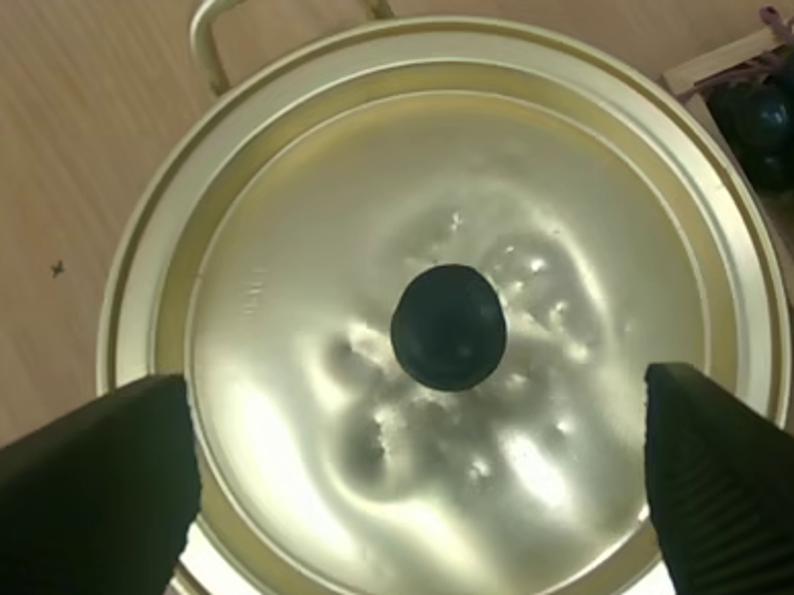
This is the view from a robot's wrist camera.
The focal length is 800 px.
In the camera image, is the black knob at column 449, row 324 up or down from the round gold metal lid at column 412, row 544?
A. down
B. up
B.
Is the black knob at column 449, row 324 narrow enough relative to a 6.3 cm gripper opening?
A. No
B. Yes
B.
